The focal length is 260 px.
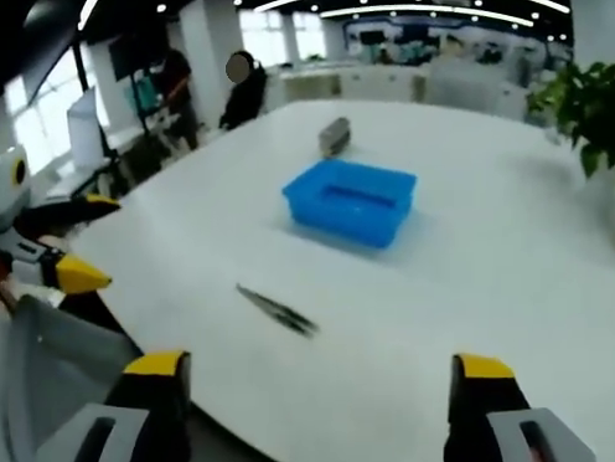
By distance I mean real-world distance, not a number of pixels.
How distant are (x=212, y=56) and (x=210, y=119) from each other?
1093 millimetres

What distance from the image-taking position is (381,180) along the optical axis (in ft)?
1.318

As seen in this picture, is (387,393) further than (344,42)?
No

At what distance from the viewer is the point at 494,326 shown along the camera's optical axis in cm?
21.3

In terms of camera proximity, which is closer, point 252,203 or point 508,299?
point 508,299

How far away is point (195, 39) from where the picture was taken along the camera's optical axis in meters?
2.946

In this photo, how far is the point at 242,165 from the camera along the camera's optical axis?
2.071 ft

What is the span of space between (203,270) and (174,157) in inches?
86.44

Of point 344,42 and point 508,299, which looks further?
point 344,42

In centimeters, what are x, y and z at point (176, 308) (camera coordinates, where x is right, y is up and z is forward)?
(-17.1, -10.1, 30.3)

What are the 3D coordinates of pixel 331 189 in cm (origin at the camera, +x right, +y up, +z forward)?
(4.3, 7.4, 46.0)

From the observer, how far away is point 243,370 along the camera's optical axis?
0.753ft

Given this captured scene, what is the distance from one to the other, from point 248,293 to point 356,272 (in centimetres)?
13.4

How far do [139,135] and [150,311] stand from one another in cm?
196.6

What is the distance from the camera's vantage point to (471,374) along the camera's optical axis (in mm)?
84

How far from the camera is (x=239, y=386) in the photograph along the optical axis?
21.5 centimetres

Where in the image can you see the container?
(352,199)

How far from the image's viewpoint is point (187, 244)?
40.9cm

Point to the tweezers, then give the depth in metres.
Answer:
(274,311), 0.284 metres
